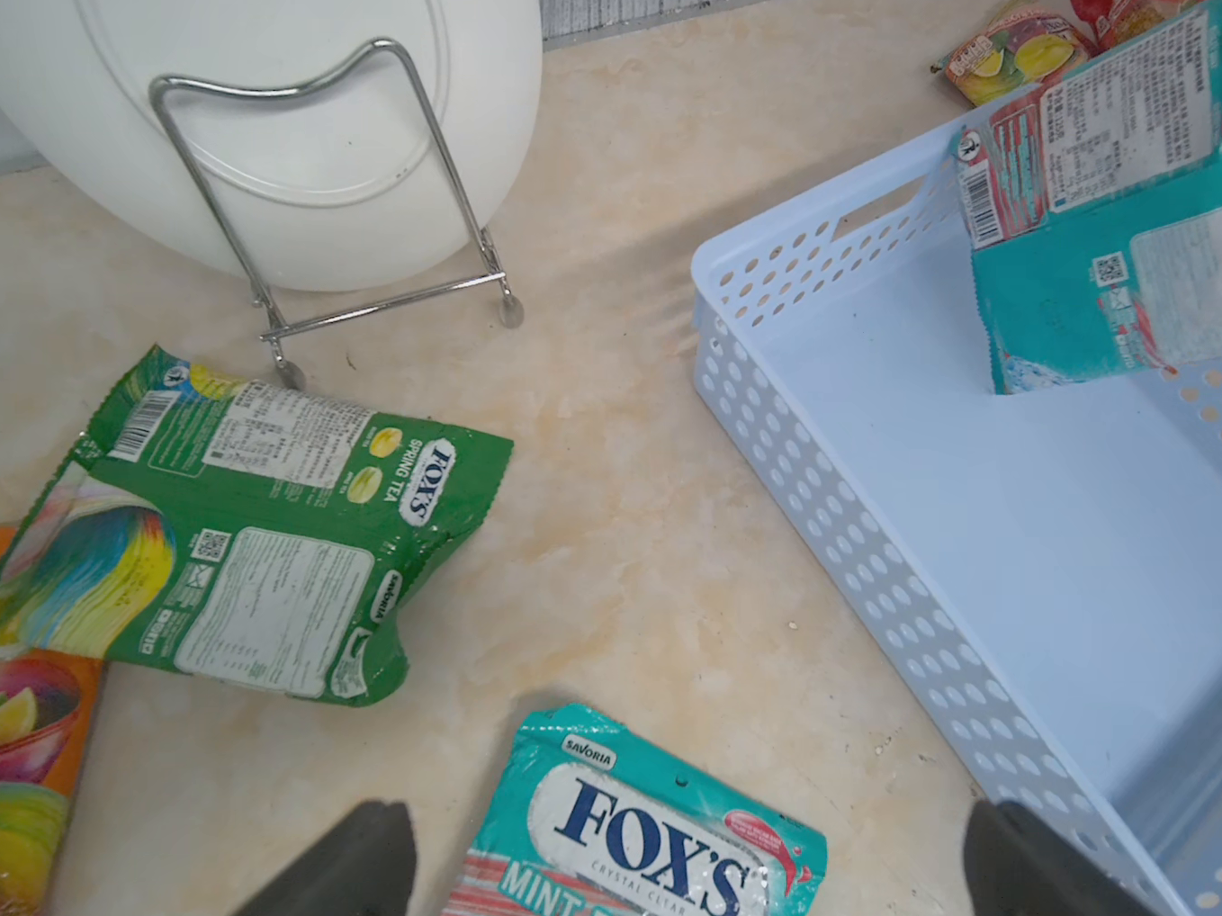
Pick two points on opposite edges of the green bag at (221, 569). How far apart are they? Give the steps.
True size ≈ 12.1 cm
Endpoints: (194, 674), (270, 386)
Size in pixels = √((270 − 194)² + (674 − 386)²) = 298 px
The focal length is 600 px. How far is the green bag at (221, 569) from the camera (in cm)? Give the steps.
Distance from the camera = focal length × true size / size in pixels = 600 × 12.1 / 298 = 24.4 cm
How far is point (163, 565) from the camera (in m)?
0.25
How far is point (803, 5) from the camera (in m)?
0.46
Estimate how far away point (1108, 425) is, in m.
0.34
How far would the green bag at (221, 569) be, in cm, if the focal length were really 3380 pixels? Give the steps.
Distance from the camera = focal length × true size / size in pixels = 3380 × 12.1 / 298 = 137.2 cm
